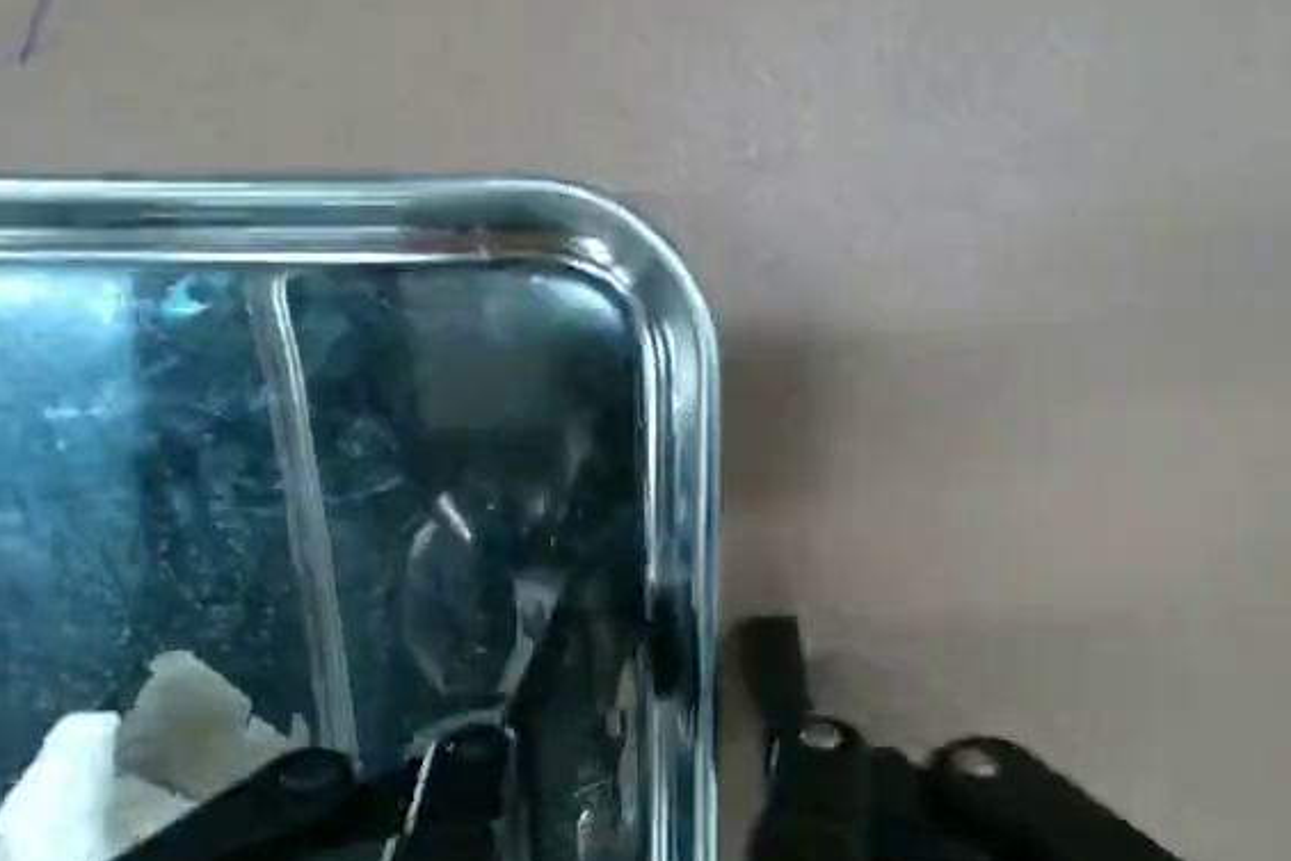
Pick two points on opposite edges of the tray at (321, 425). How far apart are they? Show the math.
True size ≈ 9.4 cm
Opposite edges: (355, 183), (355, 752)
Size in pixels = 752 - 183 = 569 px
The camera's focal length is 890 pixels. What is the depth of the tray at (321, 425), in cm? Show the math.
Depth = focal length · true size / size in pixels = 890 · 9.4 / 569 = 14.7 cm
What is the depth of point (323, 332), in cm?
14.1
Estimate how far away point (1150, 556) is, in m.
0.156
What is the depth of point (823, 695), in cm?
15.7
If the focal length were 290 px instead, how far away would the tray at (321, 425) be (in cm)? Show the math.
Depth = focal length · true size / size in pixels = 290 · 9.4 / 569 = 4.8 cm
